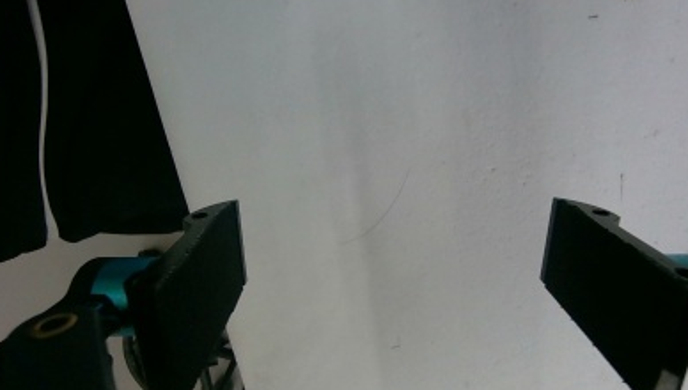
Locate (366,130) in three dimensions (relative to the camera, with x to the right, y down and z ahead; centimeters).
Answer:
(1.2, -3.4, 20.1)

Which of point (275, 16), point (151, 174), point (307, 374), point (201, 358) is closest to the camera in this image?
point (201, 358)

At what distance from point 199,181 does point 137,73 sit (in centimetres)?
16.3

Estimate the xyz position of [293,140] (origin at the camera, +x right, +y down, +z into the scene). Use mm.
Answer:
(-26, -28, 203)

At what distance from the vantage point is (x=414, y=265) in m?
0.219

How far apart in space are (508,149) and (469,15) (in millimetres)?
71

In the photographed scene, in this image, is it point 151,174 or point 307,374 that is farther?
point 151,174

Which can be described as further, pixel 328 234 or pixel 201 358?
pixel 328 234

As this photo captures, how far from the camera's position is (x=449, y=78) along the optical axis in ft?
0.636

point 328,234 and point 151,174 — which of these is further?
point 151,174

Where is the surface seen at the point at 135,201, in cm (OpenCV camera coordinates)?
(-19.5, 0.6, 36.5)

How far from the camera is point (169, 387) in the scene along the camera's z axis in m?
0.067

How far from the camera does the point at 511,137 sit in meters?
0.200

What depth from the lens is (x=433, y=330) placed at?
22.9cm

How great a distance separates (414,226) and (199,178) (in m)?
0.120

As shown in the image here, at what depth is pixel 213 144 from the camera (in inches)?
8.07

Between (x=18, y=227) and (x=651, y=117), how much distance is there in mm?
503

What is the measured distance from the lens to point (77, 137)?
1.093 ft

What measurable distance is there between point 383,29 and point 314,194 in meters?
0.091

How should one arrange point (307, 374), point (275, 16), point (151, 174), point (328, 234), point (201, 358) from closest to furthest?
point (201, 358) → point (275, 16) → point (328, 234) → point (307, 374) → point (151, 174)

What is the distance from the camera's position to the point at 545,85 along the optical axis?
19.3 cm

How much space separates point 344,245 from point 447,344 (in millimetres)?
90

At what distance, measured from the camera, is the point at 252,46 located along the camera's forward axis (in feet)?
0.632
